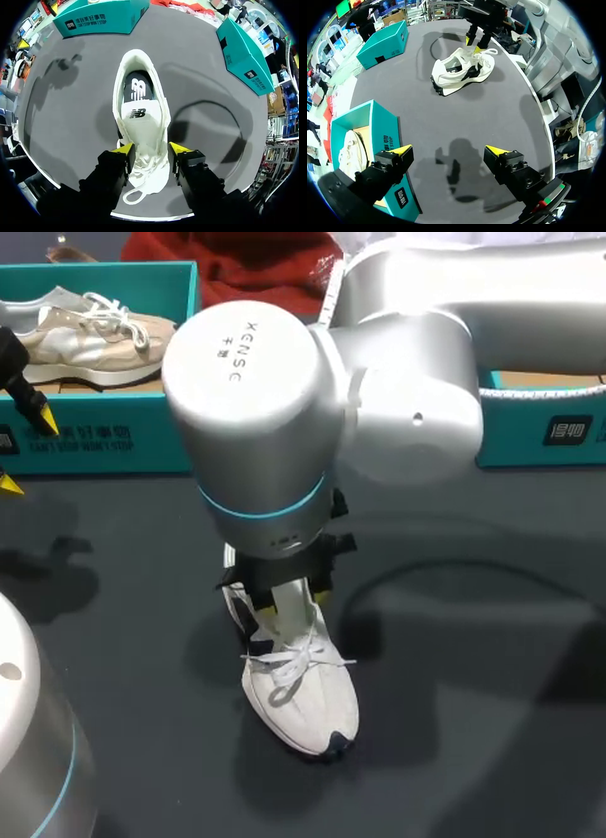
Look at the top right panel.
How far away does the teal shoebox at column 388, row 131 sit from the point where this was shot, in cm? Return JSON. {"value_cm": 23}
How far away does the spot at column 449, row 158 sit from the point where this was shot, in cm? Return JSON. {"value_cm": 27}
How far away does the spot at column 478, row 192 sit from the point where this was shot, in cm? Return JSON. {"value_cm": 23}
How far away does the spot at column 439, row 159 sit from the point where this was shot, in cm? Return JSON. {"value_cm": 27}
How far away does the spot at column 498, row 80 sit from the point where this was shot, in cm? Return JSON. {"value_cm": 39}
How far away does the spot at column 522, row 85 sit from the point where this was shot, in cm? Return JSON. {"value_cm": 39}
